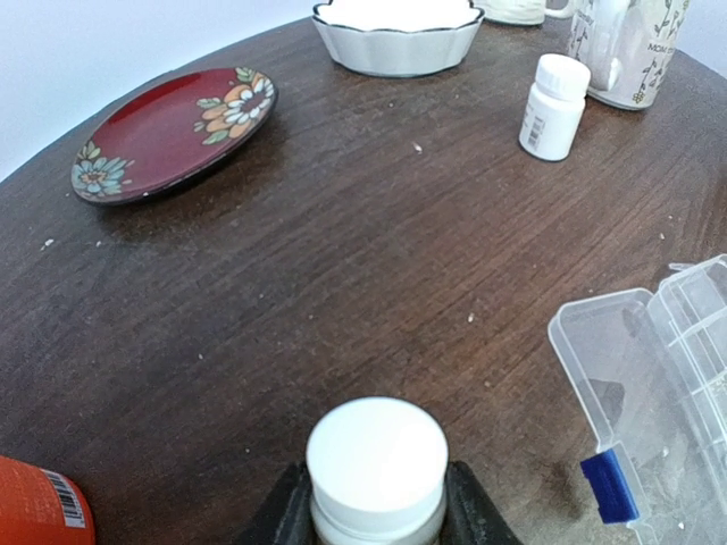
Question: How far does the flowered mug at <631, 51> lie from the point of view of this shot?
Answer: 7.8 inches

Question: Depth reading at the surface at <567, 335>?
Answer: 5.7 inches

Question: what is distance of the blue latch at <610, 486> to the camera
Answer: 3.6 inches

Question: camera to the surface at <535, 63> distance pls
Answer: 11.3 inches

